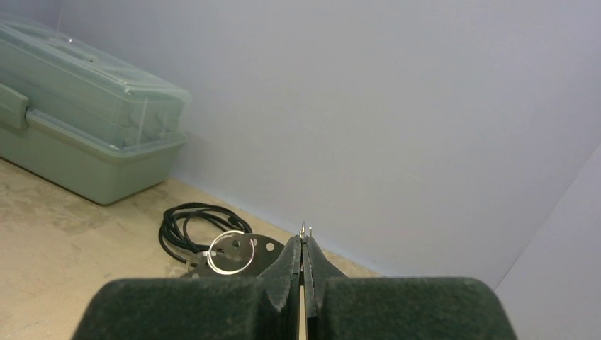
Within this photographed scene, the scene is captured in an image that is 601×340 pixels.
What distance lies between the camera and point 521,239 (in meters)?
0.681

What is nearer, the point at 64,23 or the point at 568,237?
the point at 568,237

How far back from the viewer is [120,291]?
1.29 inches

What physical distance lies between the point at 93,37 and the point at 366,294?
91.2cm

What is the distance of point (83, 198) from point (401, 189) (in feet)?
2.043

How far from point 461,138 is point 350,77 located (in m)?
0.268

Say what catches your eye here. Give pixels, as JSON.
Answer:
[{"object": "keyring", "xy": [231, 253]}]

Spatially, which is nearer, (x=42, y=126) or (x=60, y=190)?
(x=42, y=126)

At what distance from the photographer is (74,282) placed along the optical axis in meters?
0.380

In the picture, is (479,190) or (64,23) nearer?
(479,190)

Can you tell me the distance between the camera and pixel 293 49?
65.4 cm

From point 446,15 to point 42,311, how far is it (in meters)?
0.774

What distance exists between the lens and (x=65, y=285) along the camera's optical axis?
371mm

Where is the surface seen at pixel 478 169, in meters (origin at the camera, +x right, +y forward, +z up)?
(0.369, 0.657, 0.010)

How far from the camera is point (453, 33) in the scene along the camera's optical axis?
1.973ft

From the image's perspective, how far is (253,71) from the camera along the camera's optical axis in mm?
678

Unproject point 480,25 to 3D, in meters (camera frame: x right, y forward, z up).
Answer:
(0.339, 0.591, 0.288)

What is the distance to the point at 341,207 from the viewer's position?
0.724 meters
